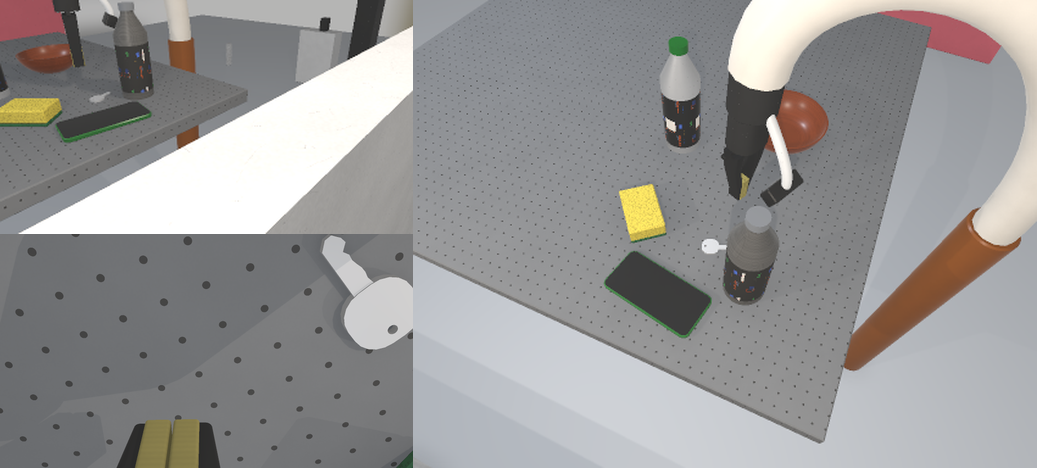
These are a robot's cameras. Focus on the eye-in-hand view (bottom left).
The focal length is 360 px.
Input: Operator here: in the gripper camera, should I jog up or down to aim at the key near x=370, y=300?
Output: up
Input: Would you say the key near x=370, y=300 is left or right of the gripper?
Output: right
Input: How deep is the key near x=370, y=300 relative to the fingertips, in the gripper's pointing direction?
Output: approximately 2.1 inches
